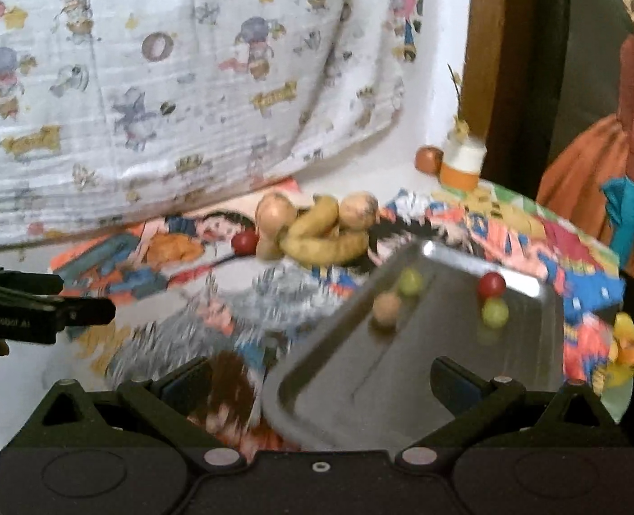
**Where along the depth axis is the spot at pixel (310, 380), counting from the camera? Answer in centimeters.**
around 23.3 cm

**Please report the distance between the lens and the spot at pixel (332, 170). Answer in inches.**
around 22.9 in

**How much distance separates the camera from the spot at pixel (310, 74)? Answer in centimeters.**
around 42.0 cm

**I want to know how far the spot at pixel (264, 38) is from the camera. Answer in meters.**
around 0.351 m

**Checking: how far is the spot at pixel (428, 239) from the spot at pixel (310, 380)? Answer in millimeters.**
around 244 mm

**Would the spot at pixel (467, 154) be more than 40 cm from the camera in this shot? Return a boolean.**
true

